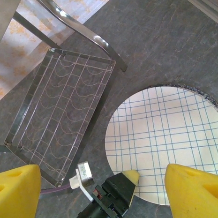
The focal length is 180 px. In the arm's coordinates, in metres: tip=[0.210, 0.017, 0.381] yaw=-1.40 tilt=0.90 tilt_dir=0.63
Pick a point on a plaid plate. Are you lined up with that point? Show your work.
Plaid plate: pixel (170, 138)
Spot straight below the gripper: (184, 166)
Gap right in the image: about -0.020 m
Gap up in the image: about 0.059 m
Image right, in the arm's axes = (cos(yaw), sin(yaw)) = (cos(-1.40), sin(-1.40)) = (0.170, -0.985)
Image up, in the arm's axes = (-sin(yaw), cos(yaw)) = (0.985, 0.170)
Move = gap right * image right + gap up * image up = -0.020 * (0.170, -0.985) + 0.059 * (0.985, 0.170) = (0.055, 0.030) m
Goal = tip + move = (0.210, 0.017) + (0.055, 0.030) = (0.265, 0.047) m
Distance to move = sqrt(0.055^2 + 0.030^2) = 0.063 m
Lined up (within 0.02 m)? 0.063 >= 0.02, so no
